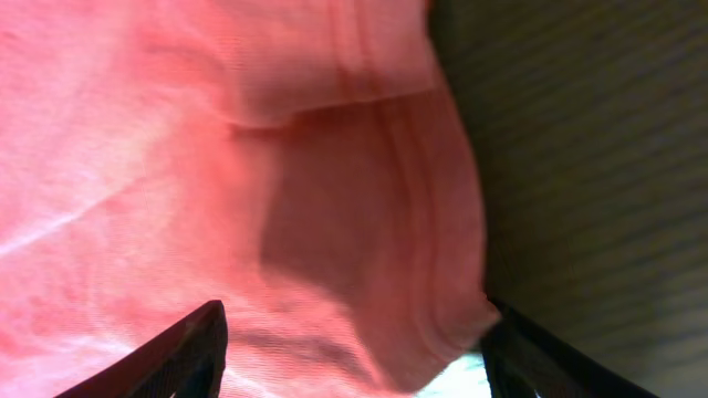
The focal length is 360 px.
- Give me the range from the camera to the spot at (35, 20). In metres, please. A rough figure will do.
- 0.13 m.
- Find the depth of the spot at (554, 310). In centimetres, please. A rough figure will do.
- 9 cm.
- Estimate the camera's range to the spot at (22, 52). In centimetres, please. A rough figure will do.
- 13 cm.
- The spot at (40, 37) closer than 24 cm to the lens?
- Yes.
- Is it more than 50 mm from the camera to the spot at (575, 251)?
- Yes.
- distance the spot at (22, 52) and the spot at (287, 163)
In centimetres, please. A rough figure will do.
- 11 cm.
